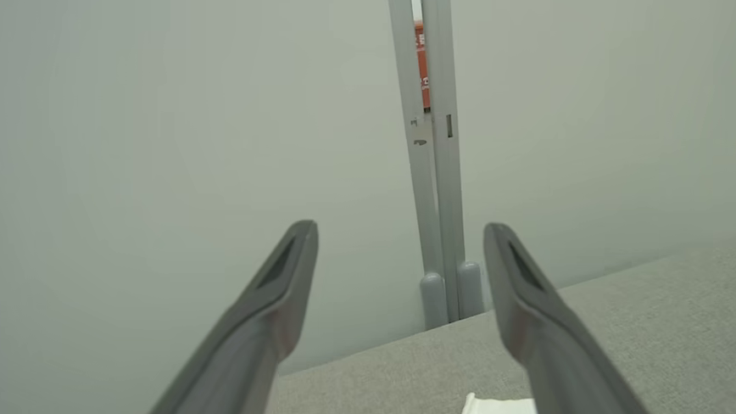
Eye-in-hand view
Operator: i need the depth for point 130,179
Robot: ~53.8 centimeters
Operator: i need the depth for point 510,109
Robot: ~60.6 centimeters
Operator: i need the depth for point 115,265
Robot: ~57.3 centimeters
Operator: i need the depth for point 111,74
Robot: ~49.0 centimeters
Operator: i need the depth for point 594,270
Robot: ~76.0 centimeters
